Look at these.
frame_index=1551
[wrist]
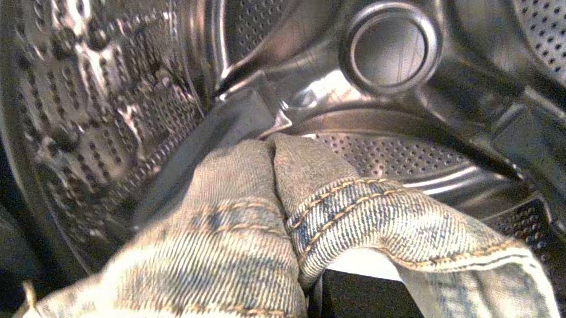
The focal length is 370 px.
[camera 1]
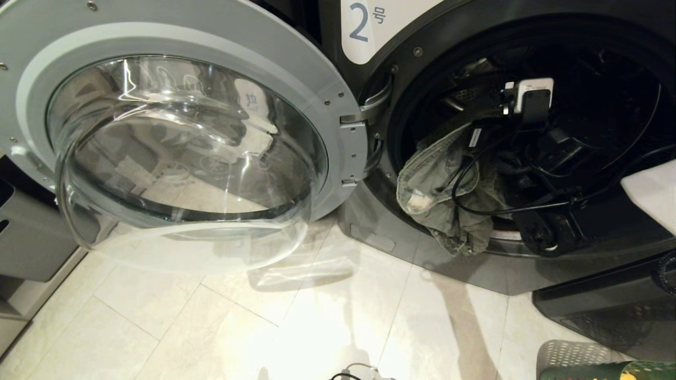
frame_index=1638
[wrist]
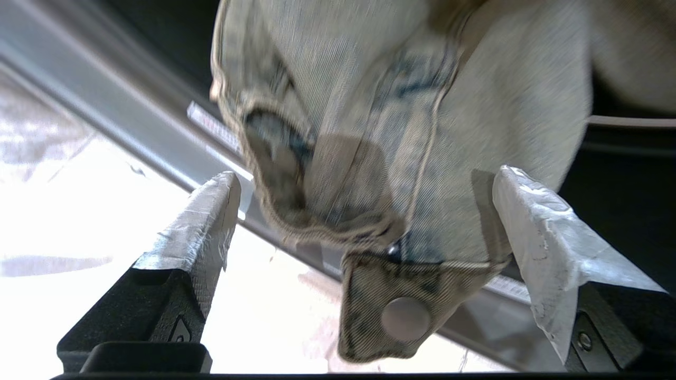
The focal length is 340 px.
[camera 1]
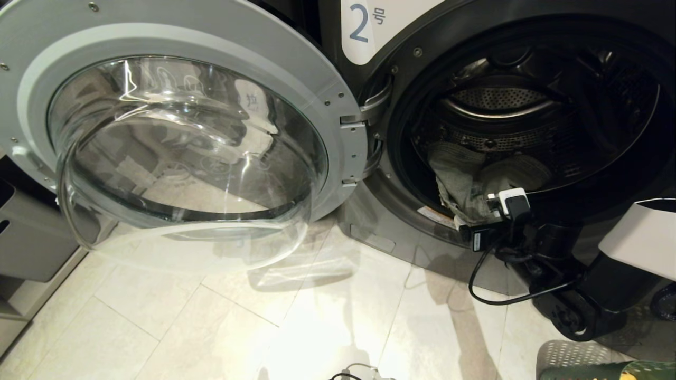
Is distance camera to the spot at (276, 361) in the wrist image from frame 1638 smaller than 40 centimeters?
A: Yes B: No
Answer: B
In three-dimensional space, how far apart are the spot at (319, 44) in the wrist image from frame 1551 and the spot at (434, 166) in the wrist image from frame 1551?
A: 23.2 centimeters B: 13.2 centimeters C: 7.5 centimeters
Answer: A
